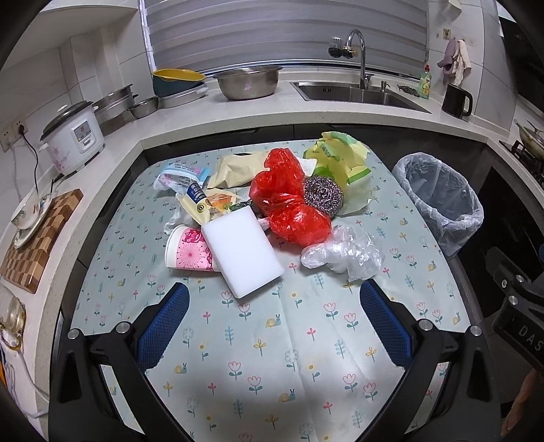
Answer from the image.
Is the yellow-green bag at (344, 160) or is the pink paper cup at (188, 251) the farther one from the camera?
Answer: yellow-green bag
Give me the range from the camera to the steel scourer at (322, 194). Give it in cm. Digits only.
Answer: 33
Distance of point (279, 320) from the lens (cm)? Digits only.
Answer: 24
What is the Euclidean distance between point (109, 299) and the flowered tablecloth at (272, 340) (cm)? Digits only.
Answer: 28
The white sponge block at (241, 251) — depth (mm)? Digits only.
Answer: 249
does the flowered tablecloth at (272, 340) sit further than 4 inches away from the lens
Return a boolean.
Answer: True
